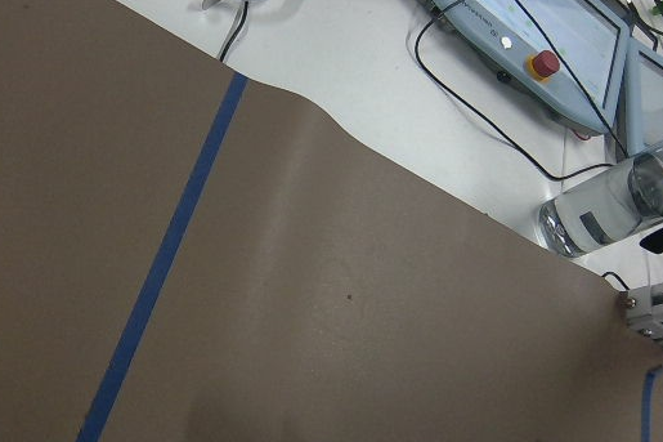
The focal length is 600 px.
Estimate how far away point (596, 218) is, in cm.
59.2
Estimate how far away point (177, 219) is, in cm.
35.0
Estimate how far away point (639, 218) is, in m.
0.559
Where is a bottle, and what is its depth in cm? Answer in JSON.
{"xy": [635, 196], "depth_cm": 55.4}
